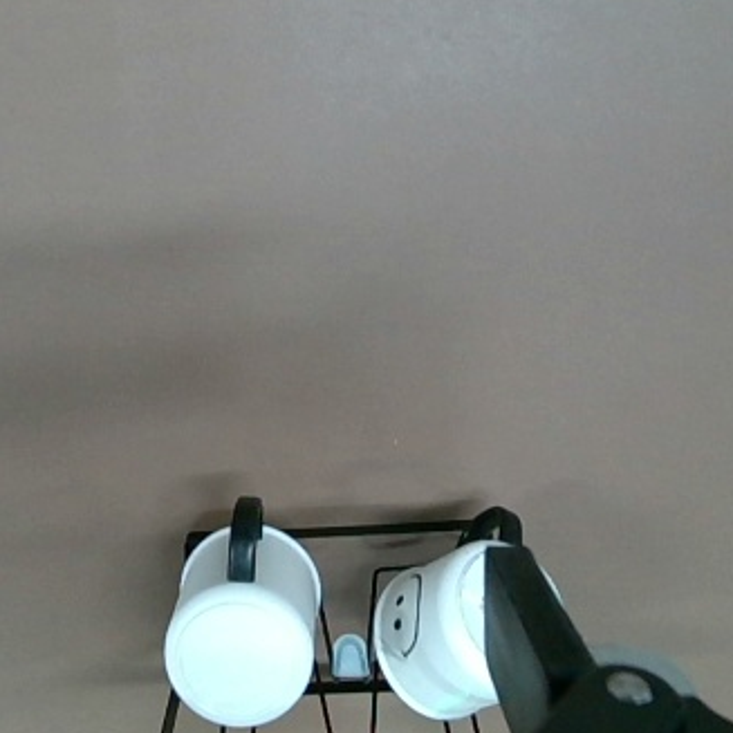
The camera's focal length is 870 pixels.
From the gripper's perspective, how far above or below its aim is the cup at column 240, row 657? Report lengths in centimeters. 20.5cm down.
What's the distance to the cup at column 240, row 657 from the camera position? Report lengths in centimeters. 48.3cm.
